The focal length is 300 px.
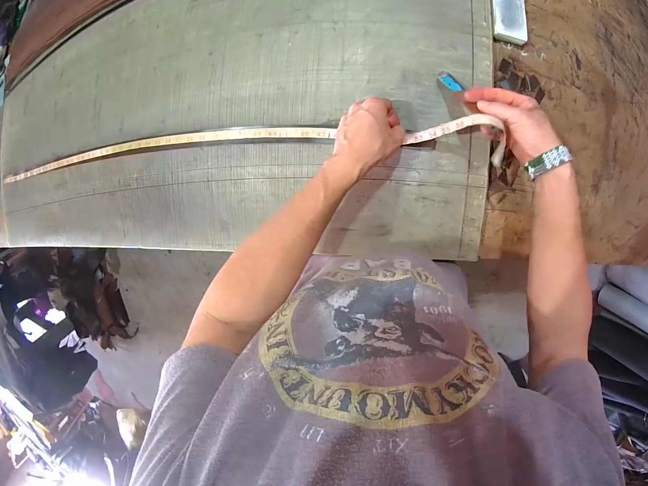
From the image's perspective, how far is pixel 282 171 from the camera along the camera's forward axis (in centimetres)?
46.5

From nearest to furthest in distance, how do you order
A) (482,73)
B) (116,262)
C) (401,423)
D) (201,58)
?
(401,423)
(482,73)
(201,58)
(116,262)

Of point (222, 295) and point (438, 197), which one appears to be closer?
point (222, 295)

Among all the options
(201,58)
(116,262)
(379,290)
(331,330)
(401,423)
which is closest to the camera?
(401,423)

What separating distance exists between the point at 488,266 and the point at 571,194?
1.269 m

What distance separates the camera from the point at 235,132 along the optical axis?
45.7 centimetres

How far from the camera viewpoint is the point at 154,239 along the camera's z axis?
53.4cm

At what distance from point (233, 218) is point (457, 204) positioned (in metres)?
0.370

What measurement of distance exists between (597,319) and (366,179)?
6.787 ft

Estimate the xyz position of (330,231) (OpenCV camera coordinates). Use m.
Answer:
(0.011, -0.019, 0.480)

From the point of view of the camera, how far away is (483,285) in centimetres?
140.3

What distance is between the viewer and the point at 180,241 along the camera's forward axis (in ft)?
1.721

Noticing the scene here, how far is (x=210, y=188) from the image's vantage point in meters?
0.489

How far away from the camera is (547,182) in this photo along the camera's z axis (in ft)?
0.904

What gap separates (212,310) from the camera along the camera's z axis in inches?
10.66

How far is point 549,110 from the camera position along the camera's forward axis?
1.252 ft

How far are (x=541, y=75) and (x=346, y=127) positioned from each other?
380mm

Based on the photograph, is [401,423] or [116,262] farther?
[116,262]

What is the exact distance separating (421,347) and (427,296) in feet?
0.285

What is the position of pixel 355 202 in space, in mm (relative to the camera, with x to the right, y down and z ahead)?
(49, -63, 462)

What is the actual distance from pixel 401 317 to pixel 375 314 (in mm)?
28

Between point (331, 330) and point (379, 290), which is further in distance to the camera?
point (379, 290)

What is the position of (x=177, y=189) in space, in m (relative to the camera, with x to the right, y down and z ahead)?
(-0.270, -0.099, 0.498)
